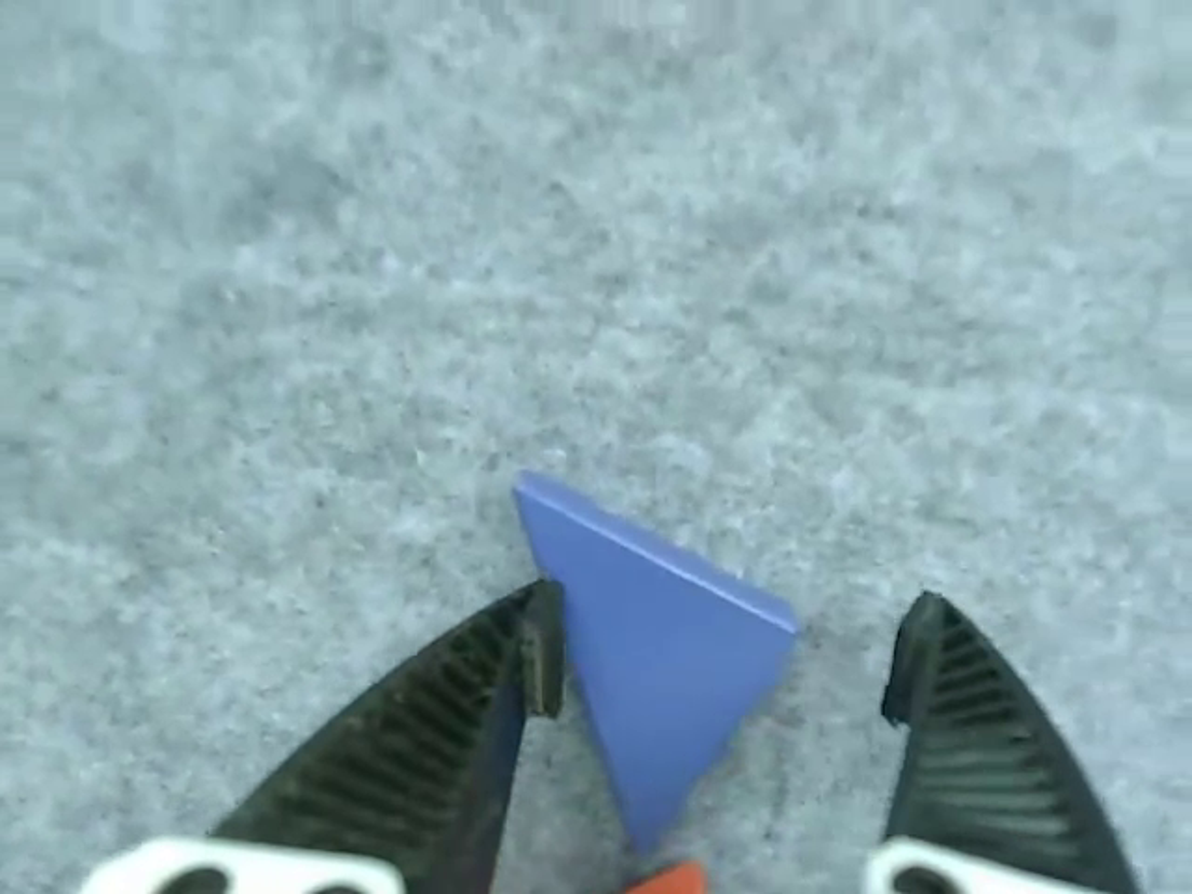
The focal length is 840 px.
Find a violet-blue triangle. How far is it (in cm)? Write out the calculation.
Position in the image: (652, 652)
Edges: (572, 667), (777, 598)
Apparent span = sqrt((777 - 572)^2 + (667 - 598)^2) = 216 px
True span ≈ 3.1 cm
Depth = focal length * true span / apparent span = 840 * 3.1 / 216 = 12.1 cm
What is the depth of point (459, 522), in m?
0.127
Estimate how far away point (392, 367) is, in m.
0.122
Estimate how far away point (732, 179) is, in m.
0.116
